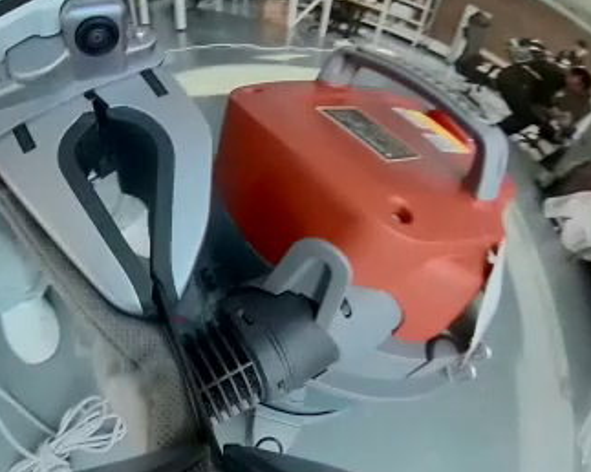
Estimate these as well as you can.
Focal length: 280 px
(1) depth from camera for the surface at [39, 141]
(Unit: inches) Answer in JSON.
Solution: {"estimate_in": 3.6}
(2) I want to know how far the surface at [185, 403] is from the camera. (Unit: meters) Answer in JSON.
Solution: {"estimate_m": 0.093}
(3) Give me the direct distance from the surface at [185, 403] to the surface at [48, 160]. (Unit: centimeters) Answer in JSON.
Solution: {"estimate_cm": 12.6}
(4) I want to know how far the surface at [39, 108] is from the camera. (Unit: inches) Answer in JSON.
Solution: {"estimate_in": 3.7}
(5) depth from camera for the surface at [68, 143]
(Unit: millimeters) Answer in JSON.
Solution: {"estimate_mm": 100}
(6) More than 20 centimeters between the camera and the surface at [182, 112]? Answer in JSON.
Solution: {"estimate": false}
